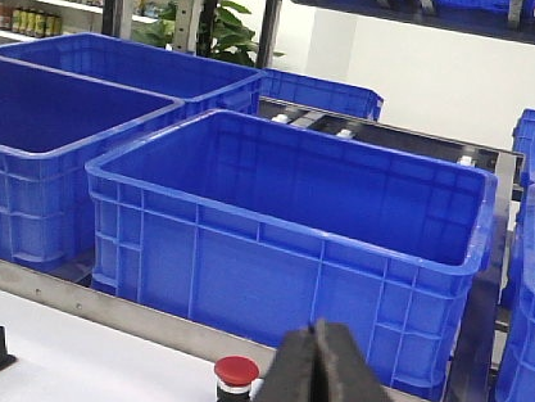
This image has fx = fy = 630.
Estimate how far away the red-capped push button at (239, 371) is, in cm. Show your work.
True size ≈ 3.7 cm
Endpoints: (214, 371), (258, 371)
Size in the image = 258 - 214 = 44 px
Depth = focal length * true size / size in the image = 630 * 3.7 / 44 = 53.0 cm
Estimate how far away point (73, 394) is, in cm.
59.5
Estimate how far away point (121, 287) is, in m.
0.72
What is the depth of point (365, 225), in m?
0.93
